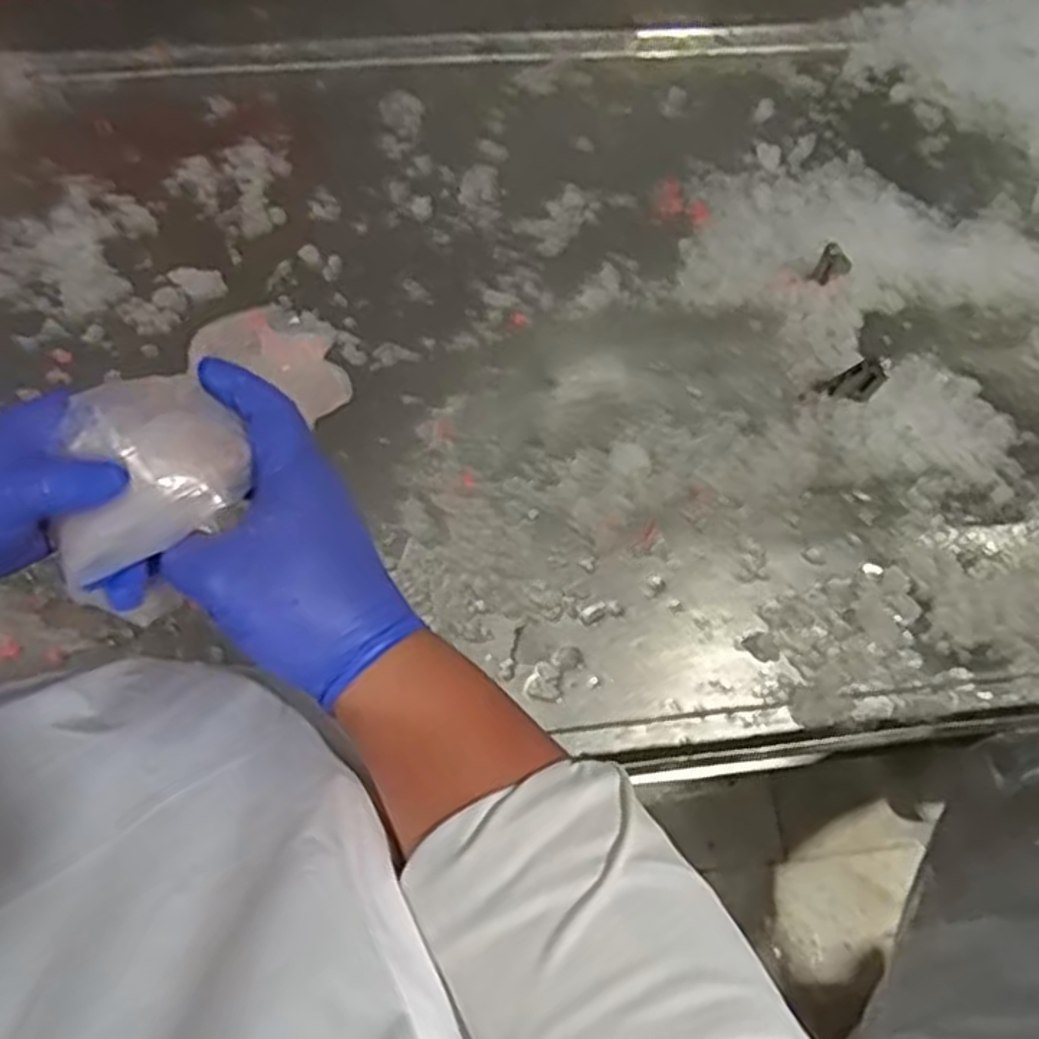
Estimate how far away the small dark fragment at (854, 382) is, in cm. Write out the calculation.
Opposite edges: (817, 393), (881, 360)
True size ≈ 6.0 cm
Size in the image = √((881 − 817)² + (393 − 360)²) = 72 px
Focal length ≈ 950 px
Depth = focal length × true size ÷ size in the image = 950 × 6.0 ÷ 72 = 79.2 cm
